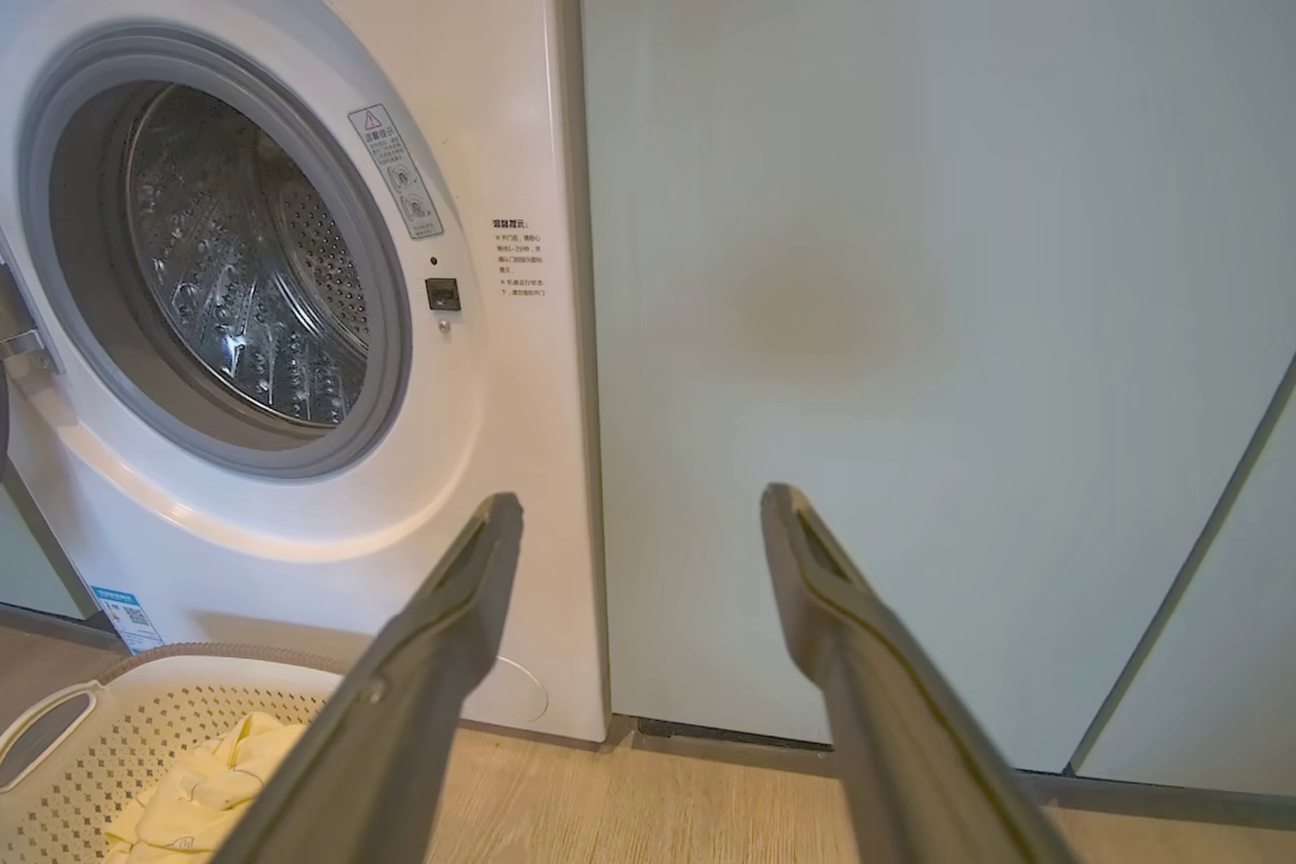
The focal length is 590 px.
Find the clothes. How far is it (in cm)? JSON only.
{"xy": [203, 780], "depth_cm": 46.2}
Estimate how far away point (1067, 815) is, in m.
0.546
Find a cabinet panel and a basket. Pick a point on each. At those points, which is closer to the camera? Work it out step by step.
Cabinet panel: at (899, 361), depth ≈ 35.4 cm
Basket: at (59, 721), depth ≈ 47.7 cm
Depths: 35.4 < 47.7
Closer to the camera: cabinet panel
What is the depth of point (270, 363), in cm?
51.7
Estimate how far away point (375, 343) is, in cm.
42.5
